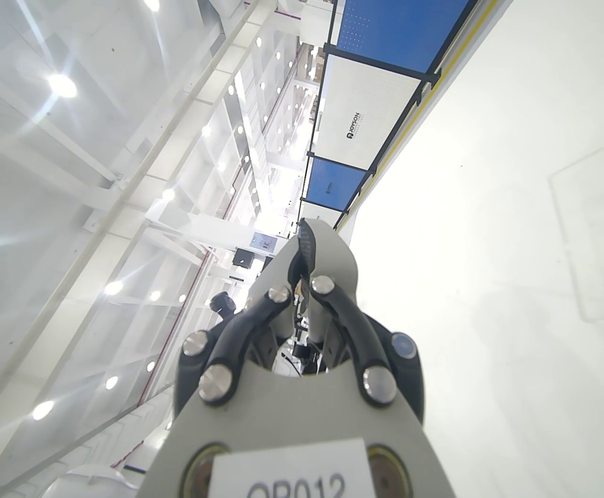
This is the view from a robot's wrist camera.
The depth of the spot at pixel 156,148 is 5.96 m.
Measured from the camera, the spot at pixel 547,419 is 0.14 m away.
Between the spot at pixel 142,15 and the spot at pixel 290,171, the more distant from the lens is the spot at pixel 290,171.
The spot at pixel 169,185 sits 5.91 m from the camera.
Of the spot at pixel 481,150 and the spot at pixel 79,355, the one with the larger depth is the spot at pixel 79,355.
